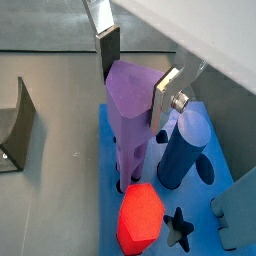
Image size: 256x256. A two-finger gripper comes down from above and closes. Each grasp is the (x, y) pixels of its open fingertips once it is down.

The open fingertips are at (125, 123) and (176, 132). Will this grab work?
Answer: No

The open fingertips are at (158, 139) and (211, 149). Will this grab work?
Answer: Yes

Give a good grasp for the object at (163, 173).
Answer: [[165, 128], [205, 164]]

